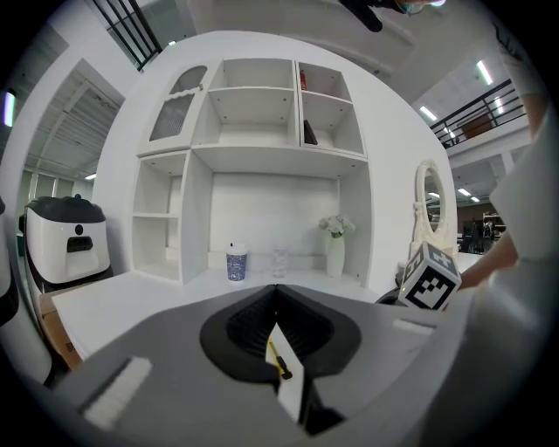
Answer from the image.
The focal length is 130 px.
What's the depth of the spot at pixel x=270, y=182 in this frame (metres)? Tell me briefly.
Estimated at 0.666 metres.
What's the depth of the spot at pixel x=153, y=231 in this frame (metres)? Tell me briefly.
Estimated at 0.509 metres.
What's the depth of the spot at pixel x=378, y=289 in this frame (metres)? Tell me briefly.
Estimated at 0.690 metres.
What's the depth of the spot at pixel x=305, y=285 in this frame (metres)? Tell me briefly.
Estimated at 0.465 metres.
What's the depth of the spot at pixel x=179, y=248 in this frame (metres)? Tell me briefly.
Estimated at 0.391 metres.
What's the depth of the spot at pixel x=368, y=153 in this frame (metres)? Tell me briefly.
Estimated at 0.445 metres.
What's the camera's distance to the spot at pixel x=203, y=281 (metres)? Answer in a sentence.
Its depth is about 0.452 metres.
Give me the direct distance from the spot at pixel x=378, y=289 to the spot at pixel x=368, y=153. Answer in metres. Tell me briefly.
Around 0.842 metres.
